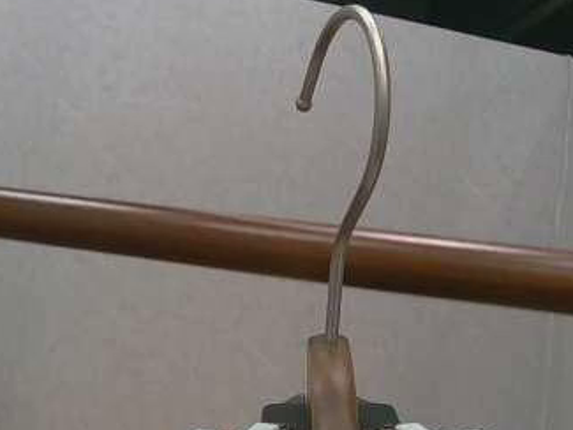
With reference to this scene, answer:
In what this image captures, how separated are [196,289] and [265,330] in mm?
224

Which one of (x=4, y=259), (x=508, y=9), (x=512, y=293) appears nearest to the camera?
(x=512, y=293)

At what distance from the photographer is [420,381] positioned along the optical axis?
6.331 feet

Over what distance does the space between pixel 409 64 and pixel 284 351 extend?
903mm

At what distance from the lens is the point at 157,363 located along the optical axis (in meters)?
1.907

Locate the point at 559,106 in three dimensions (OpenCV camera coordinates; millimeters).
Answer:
(809, -319, 2061)

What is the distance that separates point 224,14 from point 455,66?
68.3cm

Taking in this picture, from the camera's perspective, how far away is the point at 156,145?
1.933 m

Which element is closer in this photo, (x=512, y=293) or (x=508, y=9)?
(x=512, y=293)

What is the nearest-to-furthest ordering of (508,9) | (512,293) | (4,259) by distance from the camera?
(512,293) → (4,259) → (508,9)

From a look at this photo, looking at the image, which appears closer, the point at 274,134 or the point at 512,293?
the point at 512,293

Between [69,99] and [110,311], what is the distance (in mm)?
586

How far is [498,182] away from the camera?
2018 millimetres

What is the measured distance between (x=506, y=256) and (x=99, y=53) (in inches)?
72.02

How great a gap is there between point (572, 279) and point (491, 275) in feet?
0.089

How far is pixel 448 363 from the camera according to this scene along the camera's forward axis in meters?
1.949

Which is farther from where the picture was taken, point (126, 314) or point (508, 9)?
point (508, 9)

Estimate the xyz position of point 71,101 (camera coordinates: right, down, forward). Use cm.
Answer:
(-58.2, -30.6, 190.4)

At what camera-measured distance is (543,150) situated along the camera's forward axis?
2.045m

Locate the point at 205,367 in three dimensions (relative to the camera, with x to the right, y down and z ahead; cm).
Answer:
(-22.6, 42.9, 192.1)

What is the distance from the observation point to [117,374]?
6.204 ft

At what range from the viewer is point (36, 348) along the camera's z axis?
1.864 m

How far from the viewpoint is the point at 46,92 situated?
1.894m
